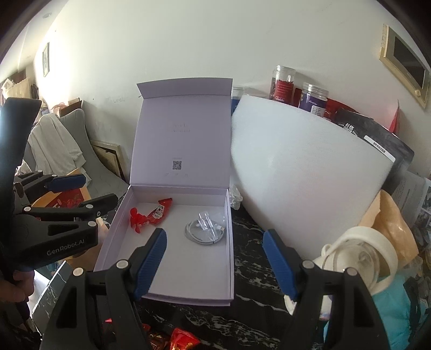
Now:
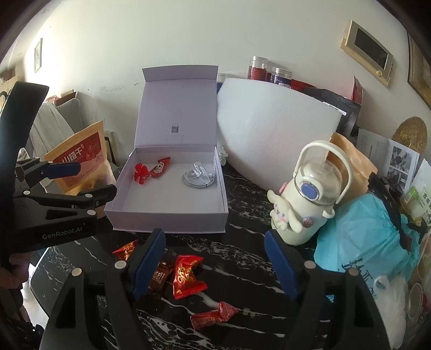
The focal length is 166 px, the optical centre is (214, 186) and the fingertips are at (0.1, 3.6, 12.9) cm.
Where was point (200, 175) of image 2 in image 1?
[205, 230]
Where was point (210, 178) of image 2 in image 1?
[219, 233]
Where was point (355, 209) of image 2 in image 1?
[381, 303]
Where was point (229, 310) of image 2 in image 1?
out of view
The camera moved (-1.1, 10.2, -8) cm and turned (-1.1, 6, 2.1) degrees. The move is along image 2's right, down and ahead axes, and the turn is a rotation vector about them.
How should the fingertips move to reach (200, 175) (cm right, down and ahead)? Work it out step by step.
In image 1: (205, 230)
Lens distortion: small
Corrected for the turn = (205, 230) rotated by (1.1, -6, -2.1) degrees = (189, 228)
Parallax in y = 228 − 175 = 53 px
Pixels from centre = 228 − 186 = 42 px
Depth = (focal length × move down − pixels from centre × move ahead) ÷ parallax = (166 × 10.2 − 42 × (-8)) ÷ 53 = (1693.2 − (-336)) ÷ 53 = 2029.2 ÷ 53 = 38.3 cm
Right of the camera = (x − centre x) × depth ÷ focal length = (200 − 214) × 38.3 ÷ 166 = -3.2 cm
Down from the camera = (y − centre y) × depth ÷ focal length = (175 − 186) × 38.3 ÷ 166 = -2.5 cm
From the fingertips = (right, down, depth) − fingertips = (-3.2, -2.5, 38.3) − (0.1, 3.6, 12.9) = (-3.3, -6.1, 25.4) cm
Would closing now pinch that exact spot? no
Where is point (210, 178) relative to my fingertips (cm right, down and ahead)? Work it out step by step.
In image 1: (219, 233)
Lens distortion: small
Corrected for the turn = (219, 233) rotated by (1.1, -6, -2.1) degrees = (203, 230)
Parallax in y = 230 − 178 = 52 px
Pixels from centre = 230 − 186 = 44 px
Depth = (focal length × move down − pixels from centre × move ahead) ÷ parallax = (166 × 10.2 − 44 × (-8)) ÷ 52 = (1693.2 − (-352)) ÷ 52 = 2045.2 ÷ 52 = 39.3 cm
Right of the camera = (x − centre x) × depth ÷ focal length = (210 − 214) × 39.3 ÷ 166 = -0.9 cm
Down from the camera = (y − centre y) × depth ÷ focal length = (178 − 186) × 39.3 ÷ 166 = -1.9 cm
From the fingertips = (right, down, depth) − fingertips = (-0.9, -1.9, 39.3) − (0.1, 3.6, 12.9) = (-1.0, -5.5, 26.4) cm
Would closing now pinch that exact spot? no
